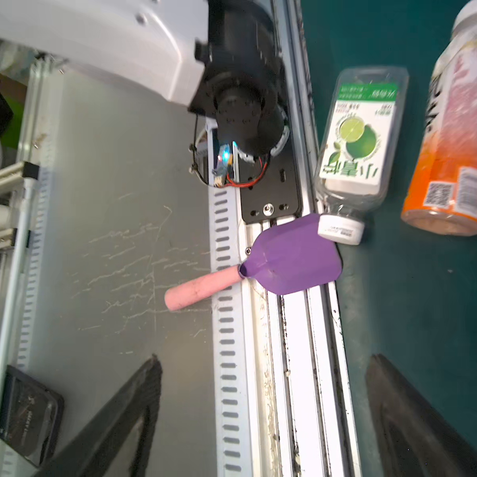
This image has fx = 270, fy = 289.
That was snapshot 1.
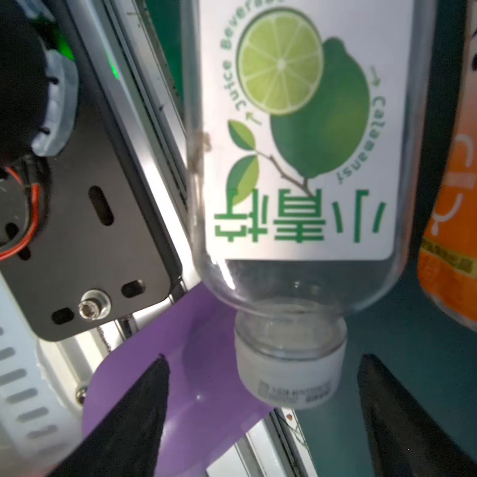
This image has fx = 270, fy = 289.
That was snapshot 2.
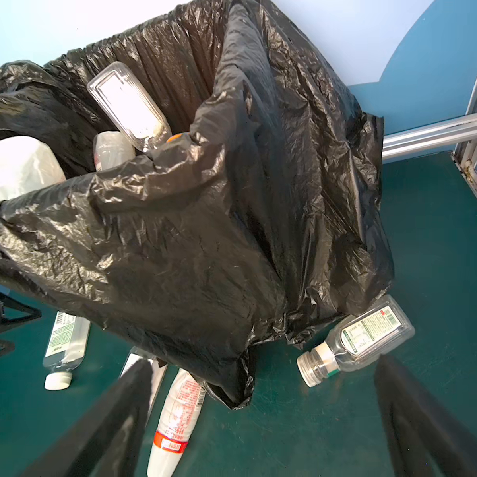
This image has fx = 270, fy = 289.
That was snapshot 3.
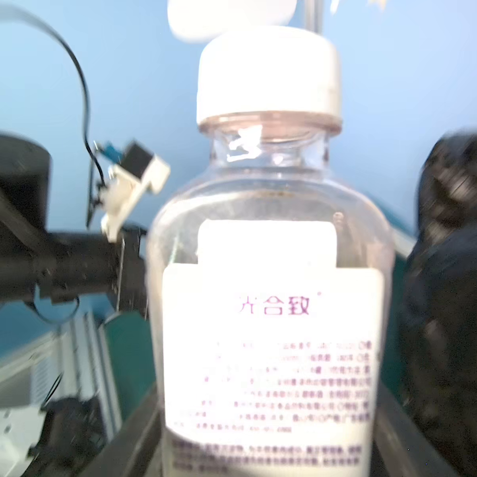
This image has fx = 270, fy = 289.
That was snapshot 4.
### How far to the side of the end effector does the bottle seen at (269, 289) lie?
0.4 centimetres to the right

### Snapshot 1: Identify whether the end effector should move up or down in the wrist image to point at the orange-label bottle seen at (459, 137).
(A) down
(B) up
B

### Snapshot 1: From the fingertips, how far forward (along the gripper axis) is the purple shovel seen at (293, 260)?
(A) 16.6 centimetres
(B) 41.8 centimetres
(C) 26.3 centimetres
A

